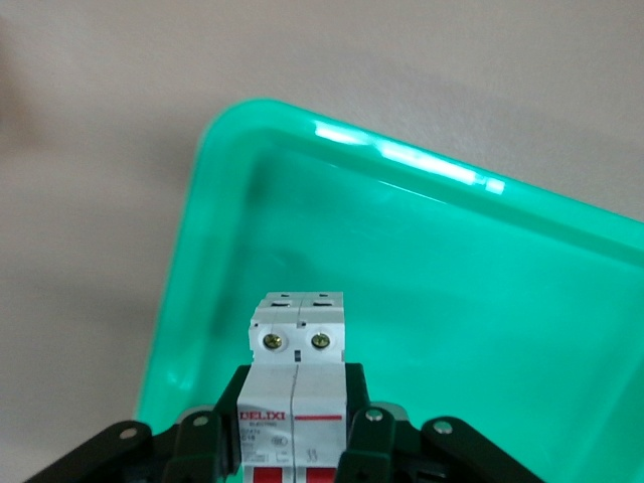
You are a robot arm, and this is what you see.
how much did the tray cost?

can't tell from a photo

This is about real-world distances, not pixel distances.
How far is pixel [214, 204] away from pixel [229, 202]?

approximately 0.5 inches

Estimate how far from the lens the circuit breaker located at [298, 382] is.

approximately 5.4 inches

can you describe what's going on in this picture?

a black gripper is holding a white two-pole circuit breaker with red markings at the bottom of the view. behind it is a shiny green plastic tray that looks empty where it can be seen. the tray sits on a plain beige-grey surface.

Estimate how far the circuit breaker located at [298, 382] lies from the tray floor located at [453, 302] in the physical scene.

approximately 5.8 inches

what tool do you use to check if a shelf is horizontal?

a spirit level

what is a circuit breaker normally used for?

cutting off power during an electrical fault

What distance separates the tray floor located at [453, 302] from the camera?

approximately 9.9 inches

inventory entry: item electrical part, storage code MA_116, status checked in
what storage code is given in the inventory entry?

the storage code is MA_116.

